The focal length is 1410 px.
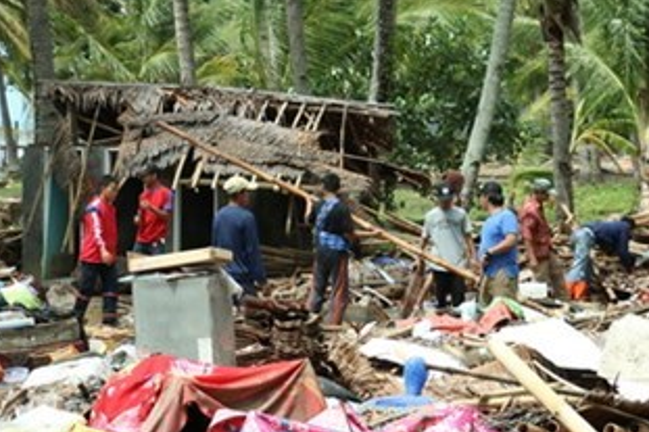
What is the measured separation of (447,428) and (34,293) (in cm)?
944

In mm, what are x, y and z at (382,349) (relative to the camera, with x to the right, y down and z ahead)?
(452, 1034, 10892)

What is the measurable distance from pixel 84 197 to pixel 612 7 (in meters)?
14.8

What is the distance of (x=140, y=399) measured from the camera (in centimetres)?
700

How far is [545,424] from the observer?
594 centimetres

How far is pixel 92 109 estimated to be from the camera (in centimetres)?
1744

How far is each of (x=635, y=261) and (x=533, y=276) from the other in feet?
7.23

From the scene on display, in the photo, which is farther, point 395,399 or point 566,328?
point 566,328

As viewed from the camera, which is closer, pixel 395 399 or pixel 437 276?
pixel 395 399

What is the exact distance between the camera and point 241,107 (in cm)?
1660

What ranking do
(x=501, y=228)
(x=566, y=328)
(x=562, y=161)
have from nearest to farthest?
1. (x=566, y=328)
2. (x=501, y=228)
3. (x=562, y=161)

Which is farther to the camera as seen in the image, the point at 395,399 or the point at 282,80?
the point at 282,80

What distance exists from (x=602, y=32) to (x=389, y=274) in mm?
14717

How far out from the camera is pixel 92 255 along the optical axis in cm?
1217

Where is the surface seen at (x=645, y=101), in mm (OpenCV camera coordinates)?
(6193, -2209, 27281)

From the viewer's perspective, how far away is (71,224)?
1702 centimetres

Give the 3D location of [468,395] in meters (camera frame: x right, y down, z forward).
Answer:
(0.86, 1.08, 8.45)

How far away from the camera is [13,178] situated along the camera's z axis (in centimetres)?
4736

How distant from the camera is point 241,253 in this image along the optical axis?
39.8 feet

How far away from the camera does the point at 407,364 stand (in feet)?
31.1

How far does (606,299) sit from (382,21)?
6712 millimetres

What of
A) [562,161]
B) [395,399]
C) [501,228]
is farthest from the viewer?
[562,161]

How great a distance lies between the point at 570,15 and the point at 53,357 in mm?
14217
